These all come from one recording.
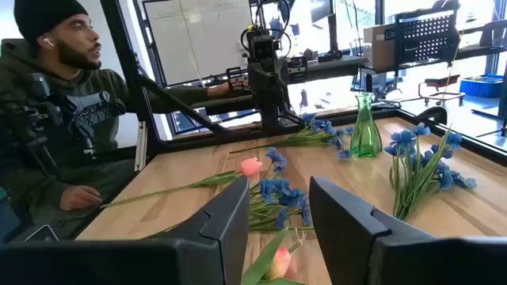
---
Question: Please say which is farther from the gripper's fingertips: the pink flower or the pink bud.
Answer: pink flower

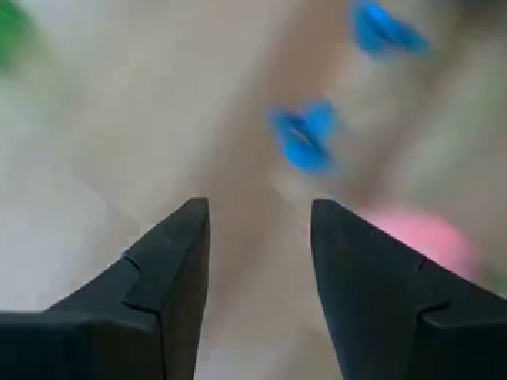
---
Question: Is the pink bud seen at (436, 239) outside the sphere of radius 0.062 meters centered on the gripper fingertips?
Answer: Yep.

